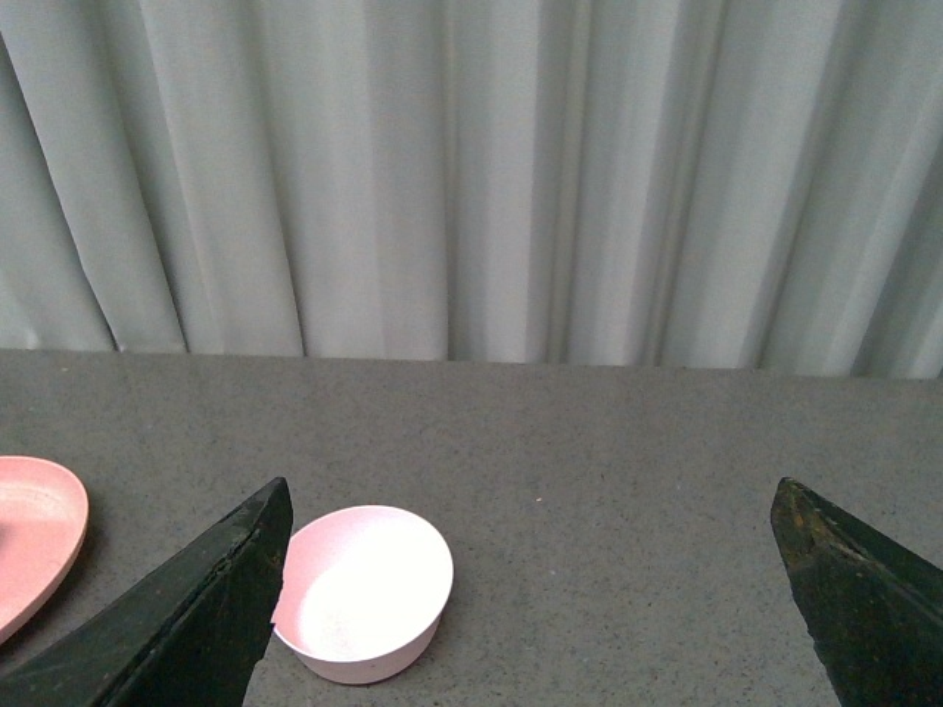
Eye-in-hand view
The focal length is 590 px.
(1) The bowl at 361,592 on the left side of the tool? Yes or no?
Solution: yes
(2) How far is the bowl at 361,592 beyond where the jaws currently end, along the gripper axis in inches?
Solution: 8.1 in
